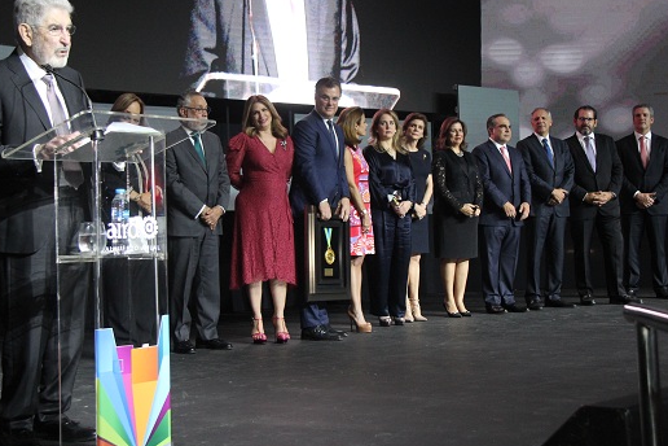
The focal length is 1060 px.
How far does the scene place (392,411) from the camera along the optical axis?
3.95 metres

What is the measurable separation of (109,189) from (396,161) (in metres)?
4.29

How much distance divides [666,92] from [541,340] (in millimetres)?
5278

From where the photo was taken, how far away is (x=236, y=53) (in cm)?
815

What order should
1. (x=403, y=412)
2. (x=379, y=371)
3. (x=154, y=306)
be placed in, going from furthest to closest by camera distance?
(x=379, y=371), (x=403, y=412), (x=154, y=306)

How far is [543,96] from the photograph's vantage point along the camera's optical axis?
1065 cm

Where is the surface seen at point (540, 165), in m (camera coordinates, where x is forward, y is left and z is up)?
(8.45, -1.65, 0.46)

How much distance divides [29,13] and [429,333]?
3906mm

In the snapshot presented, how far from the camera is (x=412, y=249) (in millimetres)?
7697

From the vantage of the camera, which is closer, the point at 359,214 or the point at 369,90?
the point at 359,214

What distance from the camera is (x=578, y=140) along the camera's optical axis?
8772 millimetres

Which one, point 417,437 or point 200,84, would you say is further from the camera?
point 200,84

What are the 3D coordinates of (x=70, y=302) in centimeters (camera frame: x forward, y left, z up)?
(328, 82, -25)

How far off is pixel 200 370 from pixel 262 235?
4.22ft

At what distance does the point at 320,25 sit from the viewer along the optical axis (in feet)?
28.9

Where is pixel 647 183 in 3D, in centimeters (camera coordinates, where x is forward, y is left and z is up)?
(896, -266, 33)

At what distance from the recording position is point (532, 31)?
34.9 feet

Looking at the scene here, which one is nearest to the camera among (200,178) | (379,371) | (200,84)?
(379,371)

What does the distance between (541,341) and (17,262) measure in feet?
11.7

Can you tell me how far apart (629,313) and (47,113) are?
2124mm

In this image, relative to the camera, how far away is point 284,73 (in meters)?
8.50

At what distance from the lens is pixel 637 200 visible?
29.1 ft

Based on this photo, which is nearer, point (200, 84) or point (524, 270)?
point (200, 84)
